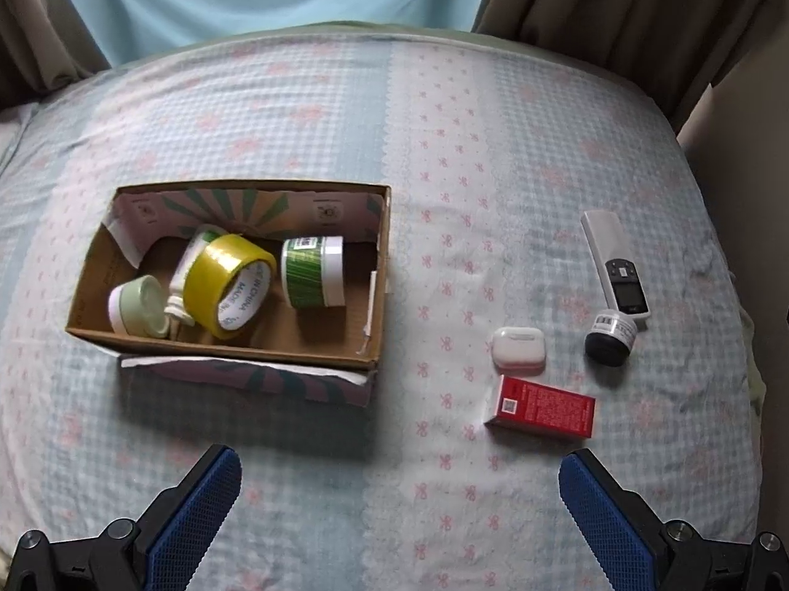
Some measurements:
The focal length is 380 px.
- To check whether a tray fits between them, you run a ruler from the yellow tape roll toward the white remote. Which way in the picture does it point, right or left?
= right
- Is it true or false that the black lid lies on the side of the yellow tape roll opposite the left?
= true
